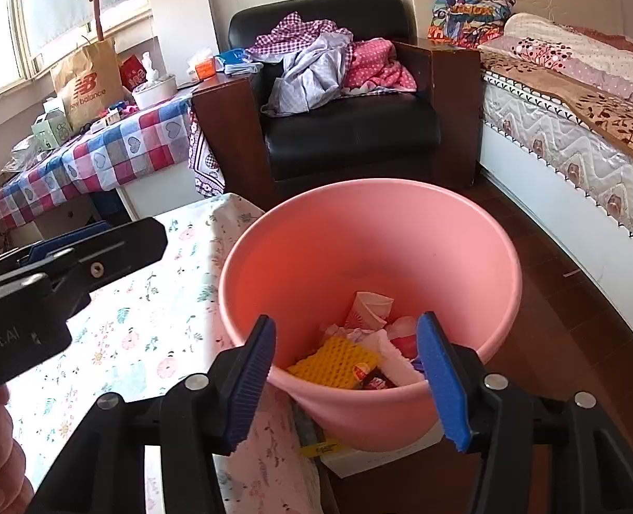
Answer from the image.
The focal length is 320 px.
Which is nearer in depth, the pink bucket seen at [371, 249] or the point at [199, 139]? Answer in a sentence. Pretty sure it's the pink bucket seen at [371, 249].
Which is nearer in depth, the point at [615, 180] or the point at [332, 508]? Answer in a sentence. Pretty sure it's the point at [332, 508].
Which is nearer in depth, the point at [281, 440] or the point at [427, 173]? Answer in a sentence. Pretty sure it's the point at [281, 440].
